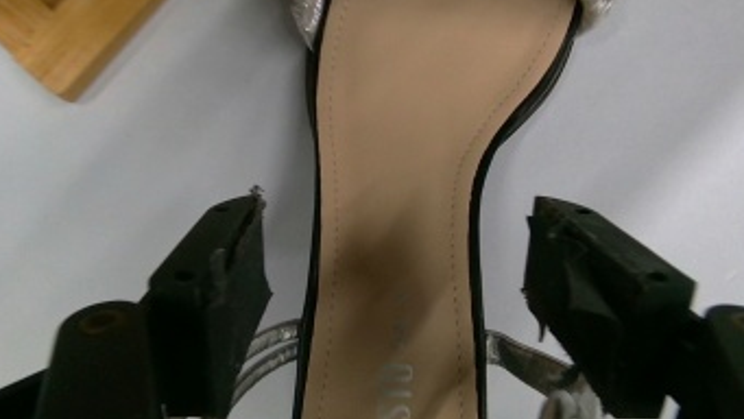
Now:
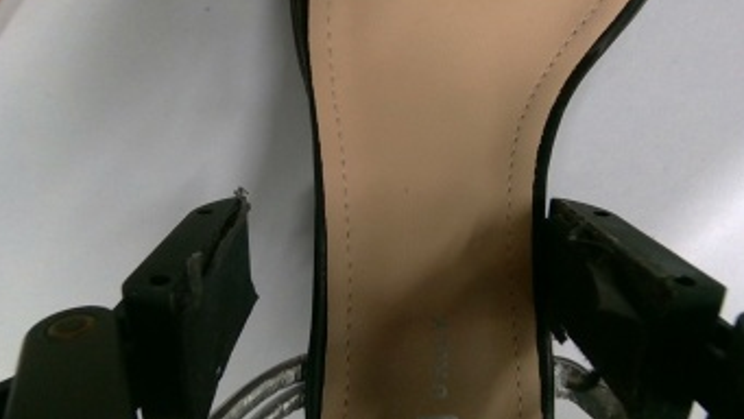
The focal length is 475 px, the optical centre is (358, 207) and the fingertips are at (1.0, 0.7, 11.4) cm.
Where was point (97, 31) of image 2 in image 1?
[168, 90]
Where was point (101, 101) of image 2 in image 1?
[162, 138]
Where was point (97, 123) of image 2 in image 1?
[155, 154]
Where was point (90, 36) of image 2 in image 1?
[164, 93]
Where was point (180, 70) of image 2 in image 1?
[223, 118]
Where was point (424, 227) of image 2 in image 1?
[393, 226]
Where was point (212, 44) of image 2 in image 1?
[248, 102]
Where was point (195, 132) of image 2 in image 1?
[227, 160]
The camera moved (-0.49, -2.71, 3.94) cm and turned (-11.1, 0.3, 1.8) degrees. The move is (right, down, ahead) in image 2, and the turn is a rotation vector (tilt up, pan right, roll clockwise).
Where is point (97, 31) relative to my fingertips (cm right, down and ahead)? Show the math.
In image 1: (168, 90)
Lens distortion: small
Without the rotation = (168, 90) rotated by (11.1, -0.3, -1.8) degrees = (146, -7)
Shift in x = 146 - 97 = 49 px
Pixels from centre = 146 - 358 = -212 px
Depth = (focal length * move right - pixels from centre * move ahead) / shift = (475 * (-0.49) - (-212) * 3.94) / 49 = (-232.75 - (-835.28)) / 49 = 602.53 / 49 = 12.3 cm
Right of the camera = (x - centre x) * depth / focal length = (97 - 358) * 12.3 / 475 = -6.8 cm
Down from the camera = (y - centre y) * depth / focal length = (31 - 207) * 12.3 / 475 = -4.6 cm
From the fingertips = (right, down, depth) - fingertips = (-6.8, -4.6, 12.3) - (1.0, 0.7, 11.4) = (-7.8, -5.3, 0.9) cm
Between the fingers? no
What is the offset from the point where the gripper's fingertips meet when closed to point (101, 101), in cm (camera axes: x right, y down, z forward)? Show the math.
In image 1: (162, 138)
Lens distortion: small
Without the rotation = (162, 138) rotated by (11.1, -0.3, -1.8) degrees = (146, 47)
Shift in y = 47 - 101 = -54 px
Pixels from centre = 47 - 207 = -160 px
Depth = (focal length * move down - pixels from centre * move ahead) / shift = (475 * (-2.71) - (-160) * 3.94) / (-54) = (-1287.25 - (-630.4)) / (-54) = -656.85 / (-54) = 12.2 cm
Right of the camera = (x - centre x) * depth / focal length = (101 - 358) * 12.2 / 475 = -6.6 cm
Down from the camera = (y - centre y) * depth / focal length = (101 - 207) * 12.2 / 475 = -2.7 cm
From the fingertips = (right, down, depth) - fingertips = (-6.6, -2.7, 12.2) - (1.0, 0.7, 11.4) = (-7.6, -3.4, 0.8) cm
Between the fingers? no
